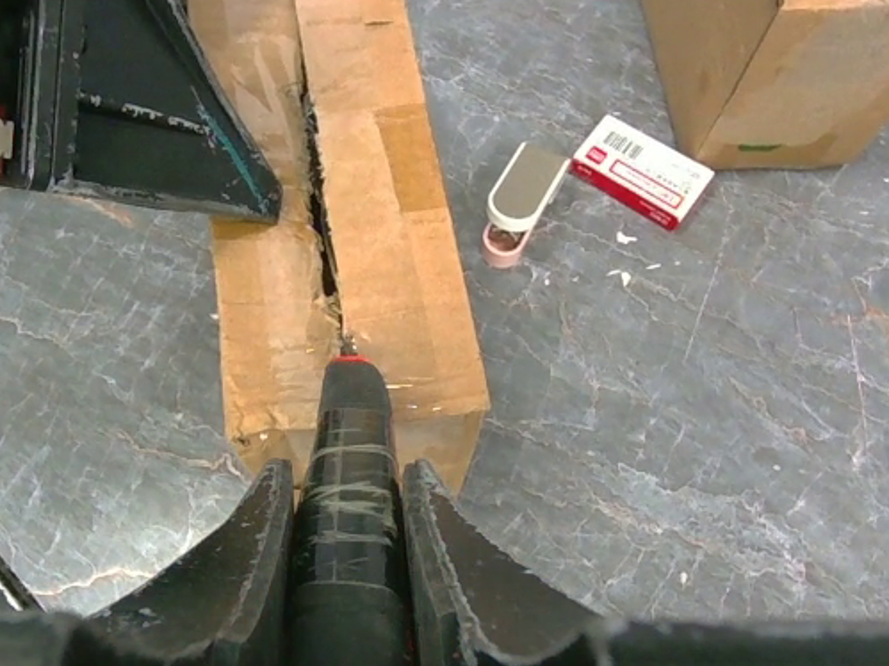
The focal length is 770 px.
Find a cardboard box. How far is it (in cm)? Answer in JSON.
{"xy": [278, 11], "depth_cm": 27.5}
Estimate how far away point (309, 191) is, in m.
0.25
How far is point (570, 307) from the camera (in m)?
0.41
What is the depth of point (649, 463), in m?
0.38
